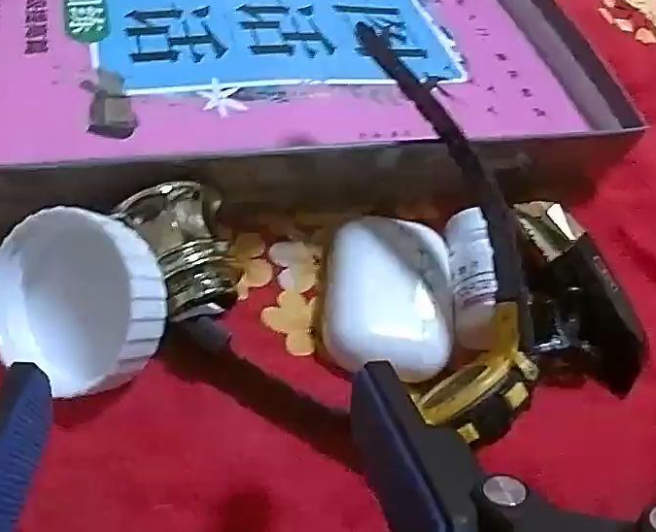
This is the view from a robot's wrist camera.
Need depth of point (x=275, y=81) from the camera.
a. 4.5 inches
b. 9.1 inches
b.
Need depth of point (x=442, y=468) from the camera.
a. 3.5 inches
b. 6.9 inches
a.
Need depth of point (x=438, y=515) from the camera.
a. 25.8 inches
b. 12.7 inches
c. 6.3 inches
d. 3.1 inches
d.
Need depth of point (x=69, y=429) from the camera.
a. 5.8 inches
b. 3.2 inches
a.
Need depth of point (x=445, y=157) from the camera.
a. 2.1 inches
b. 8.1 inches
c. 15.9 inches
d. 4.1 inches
b.
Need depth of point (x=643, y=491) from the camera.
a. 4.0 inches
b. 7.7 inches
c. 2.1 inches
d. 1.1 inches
b.
